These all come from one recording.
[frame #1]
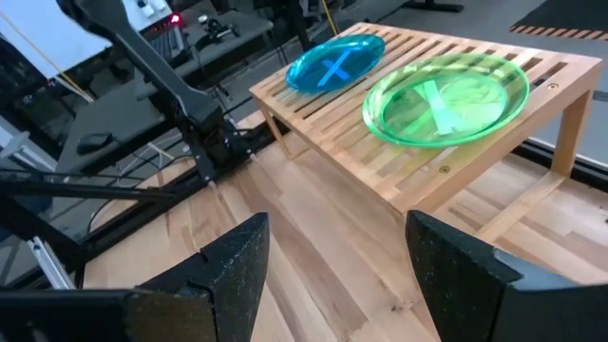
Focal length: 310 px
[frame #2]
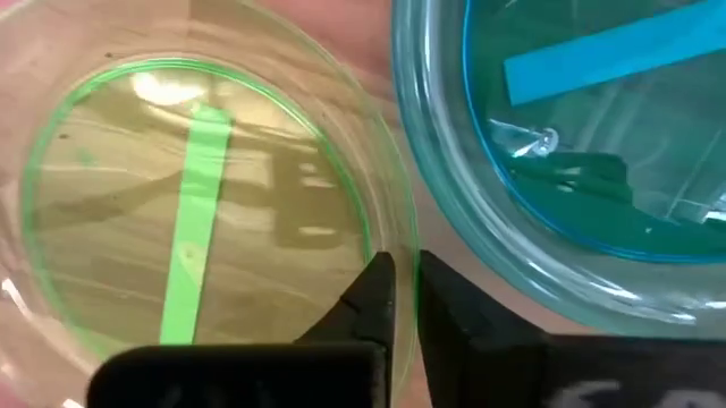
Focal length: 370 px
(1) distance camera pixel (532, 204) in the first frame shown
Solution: 39.1 centimeters
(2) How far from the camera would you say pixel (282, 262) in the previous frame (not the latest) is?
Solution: 46.8 centimeters
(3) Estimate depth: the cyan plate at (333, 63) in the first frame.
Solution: 49.4 centimeters
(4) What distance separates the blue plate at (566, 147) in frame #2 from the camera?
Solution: 10.3 centimeters
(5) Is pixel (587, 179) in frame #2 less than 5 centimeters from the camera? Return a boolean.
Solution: false
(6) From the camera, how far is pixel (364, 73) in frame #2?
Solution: 10.5 centimeters
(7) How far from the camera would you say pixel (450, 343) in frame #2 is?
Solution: 6.8 centimeters
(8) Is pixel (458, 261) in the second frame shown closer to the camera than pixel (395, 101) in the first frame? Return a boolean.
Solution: true
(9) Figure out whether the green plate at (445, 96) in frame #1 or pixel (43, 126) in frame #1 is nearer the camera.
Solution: the green plate at (445, 96) in frame #1
